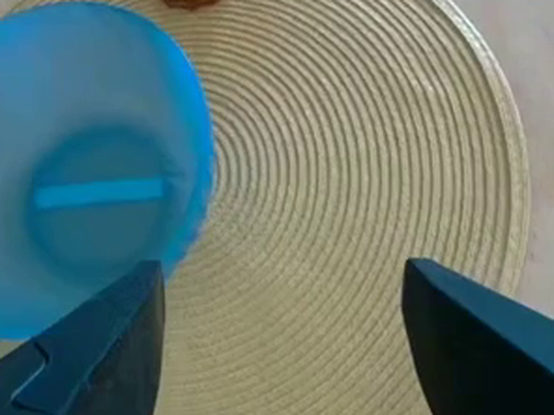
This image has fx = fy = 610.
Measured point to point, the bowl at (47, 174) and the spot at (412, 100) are 8.3 inches apart.
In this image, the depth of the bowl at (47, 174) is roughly 13.7 inches.
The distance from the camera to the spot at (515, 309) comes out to 3.4 inches.
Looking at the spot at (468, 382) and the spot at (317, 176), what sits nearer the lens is the spot at (468, 382).
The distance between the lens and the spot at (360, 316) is 11.6 inches.
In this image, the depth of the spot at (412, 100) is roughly 12.8 inches.
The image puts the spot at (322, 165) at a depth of 12.7 inches.
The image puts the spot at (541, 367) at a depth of 2.8 inches.
